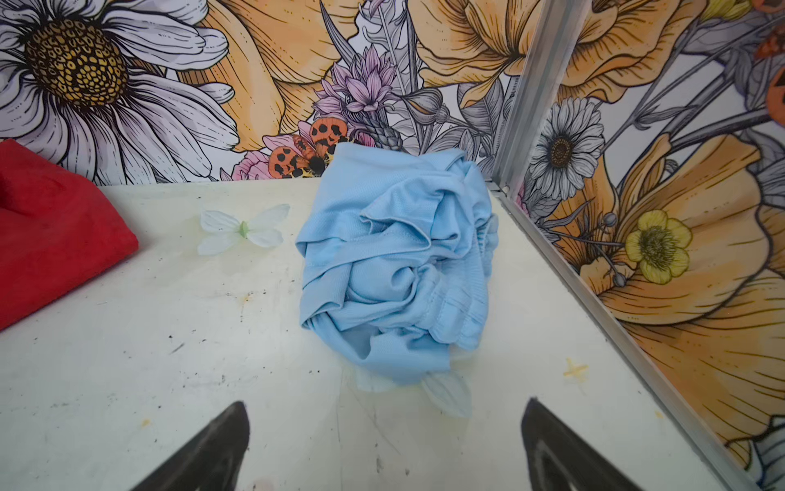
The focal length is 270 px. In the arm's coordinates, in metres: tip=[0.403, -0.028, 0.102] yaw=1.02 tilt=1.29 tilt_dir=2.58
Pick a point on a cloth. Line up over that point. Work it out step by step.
Cloth: pixel (399, 239)
Going straight down, the gripper lands at: (378, 483)
Gap right in the picture ≈ 0.013 m
Gap up in the picture ≈ 0.117 m
Picture right, in the arm's axes = (cos(yaw), sin(yaw)) = (cos(1.02), sin(1.02)) = (0.523, 0.852)
Picture up, in the arm's axes = (-sin(yaw), cos(yaw)) = (-0.852, 0.523)
Move = gap right · picture right + gap up · picture up = 0.013 · (0.523, 0.852) + 0.117 · (-0.852, 0.523) = (-0.093, 0.072) m
Target = tip + move = (0.403, -0.028) + (-0.093, 0.072) = (0.310, 0.044) m
Distance to move = √((-0.093)² + 0.072²) = 0.118 m
Lined up before the move (within 0.02 m)? 0.118 ≥ 0.02, so no
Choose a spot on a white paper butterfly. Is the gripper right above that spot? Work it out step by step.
White paper butterfly: pixel (227, 229)
Going straight down, the gripper lands at: (378, 483)
Gap right in the picture ≈ -0.177 m
Gap up in the picture ≈ 0.223 m
Picture right, in the arm's axes = (cos(yaw), sin(yaw)) = (cos(1.02), sin(1.02)) = (0.523, 0.852)
Picture up, in the arm's axes = (-sin(yaw), cos(yaw)) = (-0.852, 0.523)
Move = gap right · picture right + gap up · picture up = -0.177 · (0.523, 0.852) + 0.223 · (-0.852, 0.523) = (-0.283, -0.034) m
Target = tip + move = (0.403, -0.028) + (-0.283, -0.034) = (0.120, -0.062) m
Distance to move = √((-0.283)² + (-0.034)²) = 0.285 m
Lined up (within 0.02 m)? 0.285 ≥ 0.02, so no
